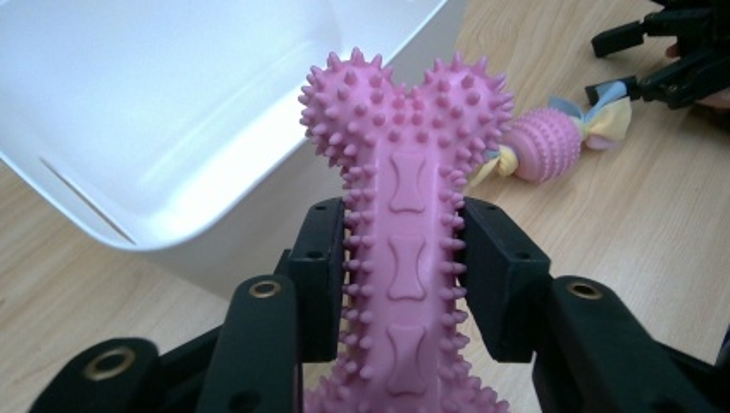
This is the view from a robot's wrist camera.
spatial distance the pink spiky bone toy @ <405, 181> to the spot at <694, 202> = 13.6 in
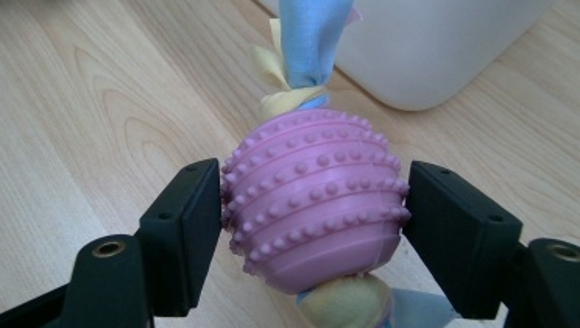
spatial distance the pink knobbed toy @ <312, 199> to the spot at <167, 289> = 1.5 in
